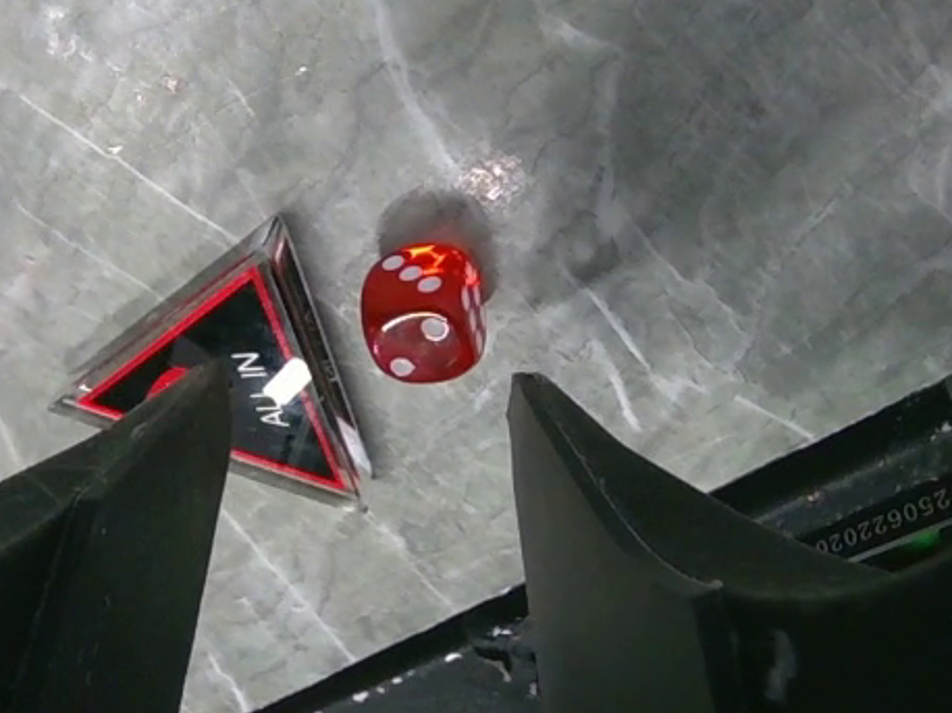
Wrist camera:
need width of the red die near <425, 329>
around 1.9 cm

At what distance from the camera does the triangular black-red marker near <240, 319> appear?
around 16.3 cm

Guess how far the red die near <425, 329> is from the lens.
around 14.6 cm

